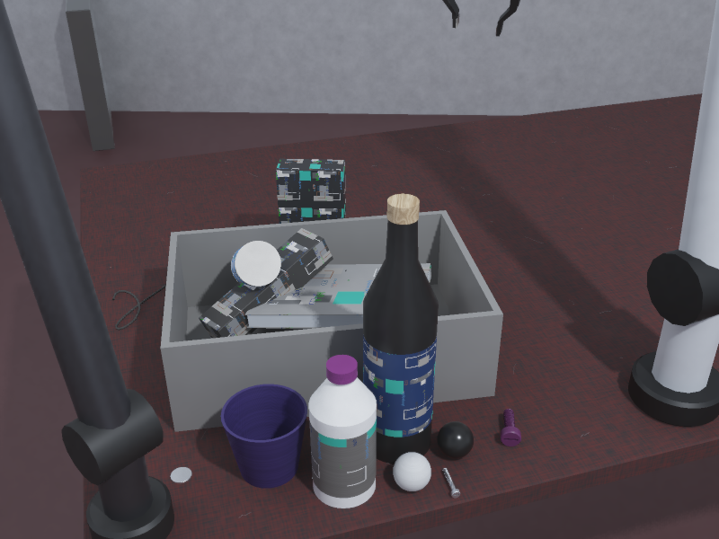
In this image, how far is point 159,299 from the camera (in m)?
1.14

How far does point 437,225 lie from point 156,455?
49.0 cm

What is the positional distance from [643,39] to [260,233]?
3.41 m

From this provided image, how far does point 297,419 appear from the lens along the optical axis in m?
0.85

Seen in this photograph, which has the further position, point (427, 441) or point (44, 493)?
point (44, 493)

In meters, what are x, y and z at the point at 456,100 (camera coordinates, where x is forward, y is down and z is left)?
(4.124, -0.883, -0.504)

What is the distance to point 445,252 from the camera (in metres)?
1.10

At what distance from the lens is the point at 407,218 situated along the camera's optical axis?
0.73m

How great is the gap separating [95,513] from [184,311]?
0.35 m

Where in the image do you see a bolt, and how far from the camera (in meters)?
[510, 430], 0.873 meters

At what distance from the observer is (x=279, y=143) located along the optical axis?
385.0 cm

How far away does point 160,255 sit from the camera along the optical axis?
124.8 cm

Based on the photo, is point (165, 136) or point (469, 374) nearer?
point (469, 374)

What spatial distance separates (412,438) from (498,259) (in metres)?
0.46

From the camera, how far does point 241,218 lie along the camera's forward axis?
4.436 ft

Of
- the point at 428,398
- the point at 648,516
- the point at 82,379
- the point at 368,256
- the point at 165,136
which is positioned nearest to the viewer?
the point at 82,379

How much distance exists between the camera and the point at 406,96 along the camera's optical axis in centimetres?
412.7

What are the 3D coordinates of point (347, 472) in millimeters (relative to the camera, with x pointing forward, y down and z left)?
(784, 202, 12)
